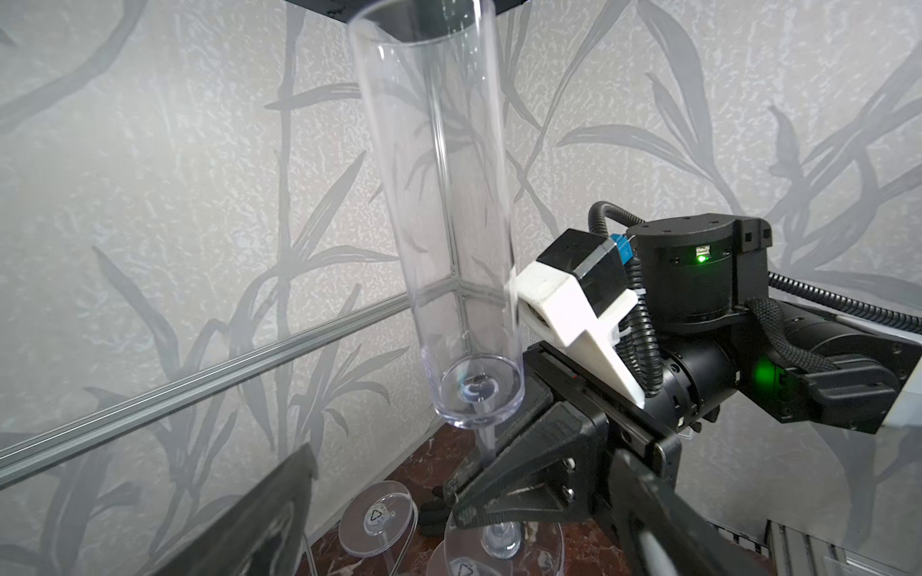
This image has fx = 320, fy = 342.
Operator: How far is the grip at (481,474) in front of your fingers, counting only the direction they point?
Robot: 1.8 in in the pointing direction.
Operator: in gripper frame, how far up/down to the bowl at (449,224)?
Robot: The TCP, moving up or down in the gripper's frame to center on the bowl at (449,224), needs to go 2.2 in up.
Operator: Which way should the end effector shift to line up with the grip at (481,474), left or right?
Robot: Confirmed: right.
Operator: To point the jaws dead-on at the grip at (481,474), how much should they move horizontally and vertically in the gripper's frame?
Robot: The gripper should go 0.5 in right and 2.6 in down.
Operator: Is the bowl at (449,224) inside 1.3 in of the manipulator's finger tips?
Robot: no
